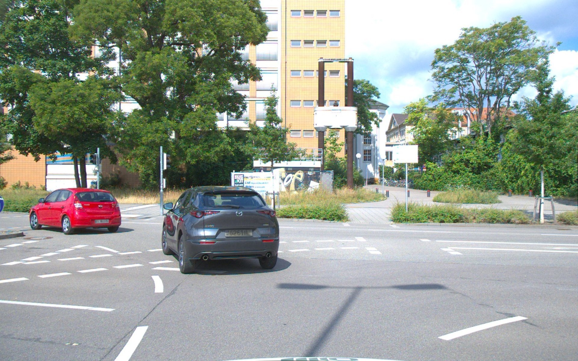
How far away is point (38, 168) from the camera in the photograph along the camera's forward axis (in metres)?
49.5

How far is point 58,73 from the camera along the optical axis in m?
32.2

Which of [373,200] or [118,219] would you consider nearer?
[118,219]

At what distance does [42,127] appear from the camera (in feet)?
101

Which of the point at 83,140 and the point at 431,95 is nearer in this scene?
the point at 83,140

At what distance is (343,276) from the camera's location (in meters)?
8.46

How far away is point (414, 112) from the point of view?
60555 mm

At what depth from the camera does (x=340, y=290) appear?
7243 millimetres

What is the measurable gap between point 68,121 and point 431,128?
39748 millimetres

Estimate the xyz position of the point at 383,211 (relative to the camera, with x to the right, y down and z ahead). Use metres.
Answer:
(4.81, 1.73, 26.13)

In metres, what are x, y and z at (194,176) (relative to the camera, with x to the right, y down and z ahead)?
(-9.23, -0.14, 44.99)

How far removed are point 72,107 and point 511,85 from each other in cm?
4115

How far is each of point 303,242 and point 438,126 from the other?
46.9 meters

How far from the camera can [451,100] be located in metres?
54.0

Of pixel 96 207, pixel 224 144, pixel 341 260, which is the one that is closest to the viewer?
pixel 341 260

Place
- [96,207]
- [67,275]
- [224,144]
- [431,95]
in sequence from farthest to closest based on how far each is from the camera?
1. [431,95]
2. [224,144]
3. [96,207]
4. [67,275]

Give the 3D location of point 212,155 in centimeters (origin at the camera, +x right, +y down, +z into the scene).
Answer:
(-594, -150, 3539)

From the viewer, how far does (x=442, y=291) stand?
7145 millimetres

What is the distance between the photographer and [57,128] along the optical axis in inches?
1214

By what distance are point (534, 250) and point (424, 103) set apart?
166 feet

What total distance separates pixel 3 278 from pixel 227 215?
3.96 metres

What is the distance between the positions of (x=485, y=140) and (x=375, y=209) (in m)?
30.4

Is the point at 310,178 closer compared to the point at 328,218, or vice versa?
the point at 328,218
